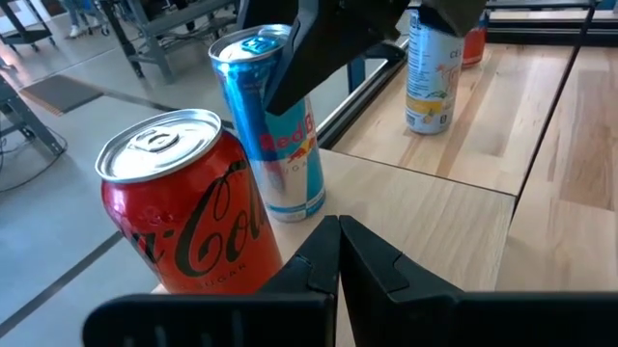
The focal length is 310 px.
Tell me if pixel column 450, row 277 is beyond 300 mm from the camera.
No
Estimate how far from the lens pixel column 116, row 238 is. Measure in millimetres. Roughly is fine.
Approximately 1574 mm
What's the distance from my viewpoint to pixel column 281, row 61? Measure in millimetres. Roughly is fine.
Approximately 171 mm
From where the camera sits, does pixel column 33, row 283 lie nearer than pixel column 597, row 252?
No
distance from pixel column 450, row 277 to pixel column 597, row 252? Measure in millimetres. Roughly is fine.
Approximately 140 mm
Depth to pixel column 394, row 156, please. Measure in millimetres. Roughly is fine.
Approximately 367 mm
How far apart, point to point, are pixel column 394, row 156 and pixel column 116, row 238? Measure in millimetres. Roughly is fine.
Approximately 1658 mm
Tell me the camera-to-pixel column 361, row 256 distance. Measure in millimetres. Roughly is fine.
Approximately 74 mm
